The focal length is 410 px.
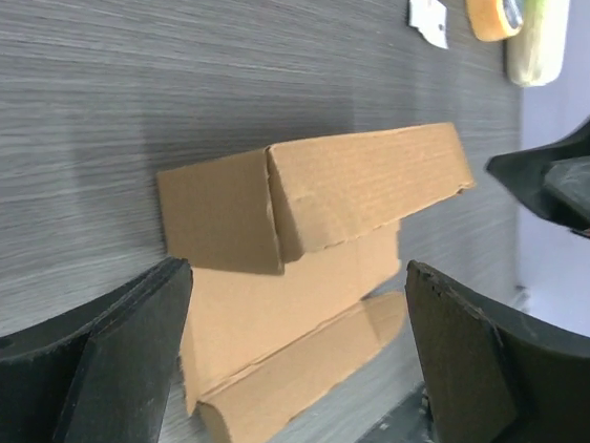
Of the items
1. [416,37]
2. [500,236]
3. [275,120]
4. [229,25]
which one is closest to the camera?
[229,25]

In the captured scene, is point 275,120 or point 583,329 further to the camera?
point 583,329

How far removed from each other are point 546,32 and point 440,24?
0.221 meters

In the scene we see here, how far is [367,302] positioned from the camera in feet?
1.241

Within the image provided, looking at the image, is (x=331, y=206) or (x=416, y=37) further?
(x=416, y=37)

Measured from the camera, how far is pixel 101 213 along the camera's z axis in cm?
20.9

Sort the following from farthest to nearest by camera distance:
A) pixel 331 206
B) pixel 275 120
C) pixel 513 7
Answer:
1. pixel 513 7
2. pixel 275 120
3. pixel 331 206

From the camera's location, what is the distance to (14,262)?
0.183 meters

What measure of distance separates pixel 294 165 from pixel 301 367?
0.652 ft

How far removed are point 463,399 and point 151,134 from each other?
0.643 feet

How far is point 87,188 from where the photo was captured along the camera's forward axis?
203mm

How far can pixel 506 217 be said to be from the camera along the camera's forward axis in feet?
2.164

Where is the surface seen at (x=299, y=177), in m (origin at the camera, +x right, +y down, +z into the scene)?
(0.002, -0.018, 0.169)

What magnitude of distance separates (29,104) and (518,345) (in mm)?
206

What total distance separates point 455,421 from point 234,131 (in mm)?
210

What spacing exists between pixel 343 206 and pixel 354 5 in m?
0.236

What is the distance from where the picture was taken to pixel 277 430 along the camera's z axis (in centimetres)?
28.6

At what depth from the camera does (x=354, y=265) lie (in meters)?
0.364

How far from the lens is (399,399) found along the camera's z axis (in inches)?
17.43

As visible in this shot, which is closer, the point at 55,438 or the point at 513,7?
the point at 55,438

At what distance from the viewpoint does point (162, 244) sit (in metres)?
0.234

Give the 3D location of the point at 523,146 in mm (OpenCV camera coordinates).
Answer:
(404, -133, 711)

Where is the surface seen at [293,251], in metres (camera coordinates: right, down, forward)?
(-0.001, 0.012, 0.164)
